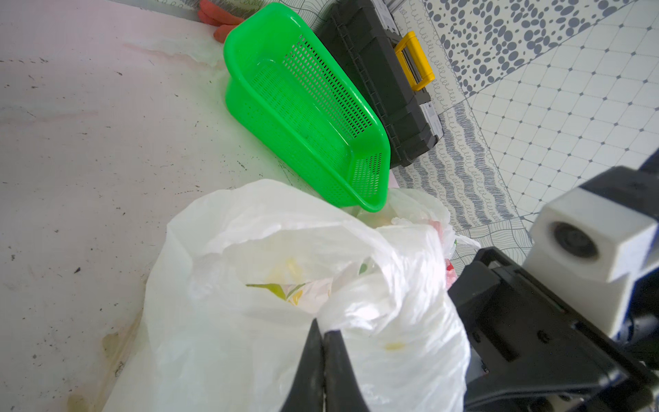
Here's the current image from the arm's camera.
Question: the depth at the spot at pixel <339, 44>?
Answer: In camera coordinates, the spot at pixel <339, 44> has a depth of 59.1 centimeters.

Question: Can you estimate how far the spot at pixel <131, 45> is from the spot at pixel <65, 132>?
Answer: A straight line from the spot at pixel <65, 132> to the spot at pixel <131, 45> would be 15.1 centimeters long.

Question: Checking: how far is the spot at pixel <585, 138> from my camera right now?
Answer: Along the camera's viewing axis, the spot at pixel <585, 138> is 54.5 centimeters out.

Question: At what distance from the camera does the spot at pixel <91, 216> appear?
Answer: The distance from the camera to the spot at pixel <91, 216> is 23.9 centimeters.

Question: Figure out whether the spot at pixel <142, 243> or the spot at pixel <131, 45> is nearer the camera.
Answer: When the spot at pixel <131, 45> and the spot at pixel <142, 243> are compared by distance to the camera, the closer is the spot at pixel <142, 243>.

